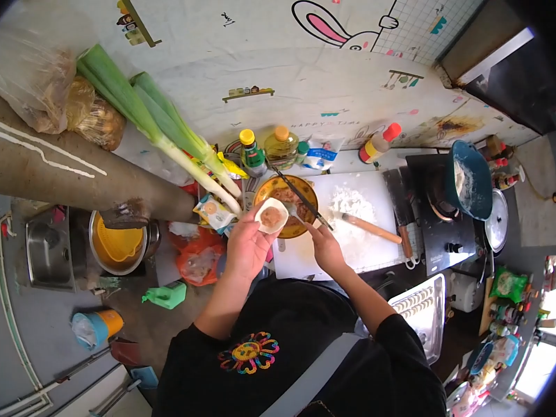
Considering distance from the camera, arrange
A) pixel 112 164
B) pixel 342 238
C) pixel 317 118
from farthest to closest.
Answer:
1. pixel 342 238
2. pixel 317 118
3. pixel 112 164

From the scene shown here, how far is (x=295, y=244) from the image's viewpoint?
69.0cm

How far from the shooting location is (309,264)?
26.87 inches

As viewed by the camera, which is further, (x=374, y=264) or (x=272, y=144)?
(x=374, y=264)

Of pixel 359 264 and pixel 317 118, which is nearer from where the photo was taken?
pixel 317 118

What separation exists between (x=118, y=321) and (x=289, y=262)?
1.529m

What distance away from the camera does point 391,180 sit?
70.8cm

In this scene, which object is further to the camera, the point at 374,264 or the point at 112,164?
the point at 374,264

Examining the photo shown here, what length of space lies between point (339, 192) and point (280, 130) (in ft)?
1.050

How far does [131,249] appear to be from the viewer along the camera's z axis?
72.8 centimetres

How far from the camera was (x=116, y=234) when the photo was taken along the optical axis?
760 mm

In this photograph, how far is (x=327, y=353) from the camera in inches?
9.66

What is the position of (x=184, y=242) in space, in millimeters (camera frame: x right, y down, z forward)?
(-541, 195, 1145)

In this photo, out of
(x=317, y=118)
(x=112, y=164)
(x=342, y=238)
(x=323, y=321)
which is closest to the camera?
(x=112, y=164)

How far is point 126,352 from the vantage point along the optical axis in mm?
1129

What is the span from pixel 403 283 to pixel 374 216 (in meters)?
0.862

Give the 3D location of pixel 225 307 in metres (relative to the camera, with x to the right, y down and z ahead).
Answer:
(-0.083, 0.160, 0.312)

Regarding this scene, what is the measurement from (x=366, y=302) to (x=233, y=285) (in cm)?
27.3

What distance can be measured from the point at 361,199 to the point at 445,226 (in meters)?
0.373

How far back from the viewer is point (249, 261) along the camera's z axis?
0.324 meters

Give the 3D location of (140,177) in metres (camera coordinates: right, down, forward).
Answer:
(-0.251, -0.060, 0.333)

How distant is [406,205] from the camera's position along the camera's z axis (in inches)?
27.47

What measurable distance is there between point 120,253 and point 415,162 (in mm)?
1193
